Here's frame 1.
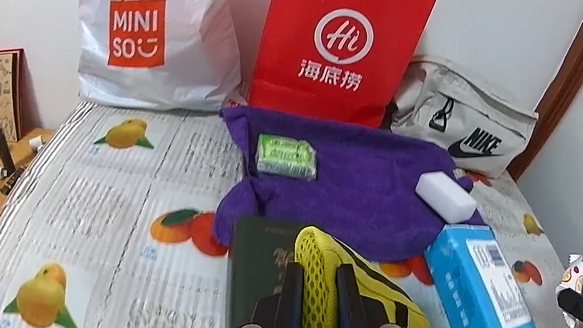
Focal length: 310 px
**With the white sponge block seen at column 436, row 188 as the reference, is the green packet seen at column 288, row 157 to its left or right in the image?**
left

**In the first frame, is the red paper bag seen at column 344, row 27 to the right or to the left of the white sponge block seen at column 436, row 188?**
left

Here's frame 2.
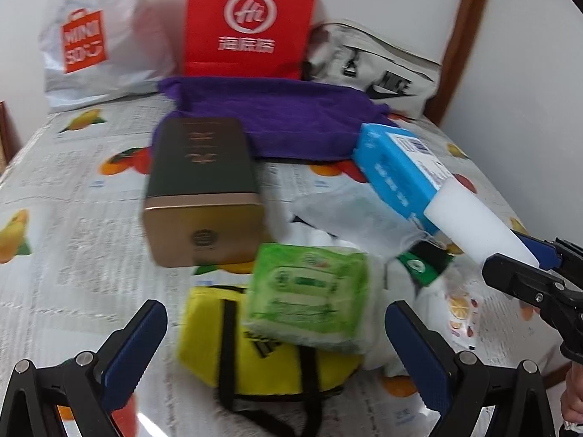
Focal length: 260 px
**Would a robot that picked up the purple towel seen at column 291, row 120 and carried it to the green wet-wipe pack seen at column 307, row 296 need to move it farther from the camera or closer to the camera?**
closer

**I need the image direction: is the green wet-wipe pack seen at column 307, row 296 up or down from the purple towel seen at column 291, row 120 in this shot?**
down

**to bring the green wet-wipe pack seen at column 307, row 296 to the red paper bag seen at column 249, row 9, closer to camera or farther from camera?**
farther

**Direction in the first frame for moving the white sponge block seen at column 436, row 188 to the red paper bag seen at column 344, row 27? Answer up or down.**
up

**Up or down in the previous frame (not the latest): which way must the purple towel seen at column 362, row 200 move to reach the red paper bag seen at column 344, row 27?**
up

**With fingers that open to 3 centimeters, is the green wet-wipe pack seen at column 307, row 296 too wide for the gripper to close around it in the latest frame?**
Yes

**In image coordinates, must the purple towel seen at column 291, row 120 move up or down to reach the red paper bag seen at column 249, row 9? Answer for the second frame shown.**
up

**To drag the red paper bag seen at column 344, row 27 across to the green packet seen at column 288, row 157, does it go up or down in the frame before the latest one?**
down

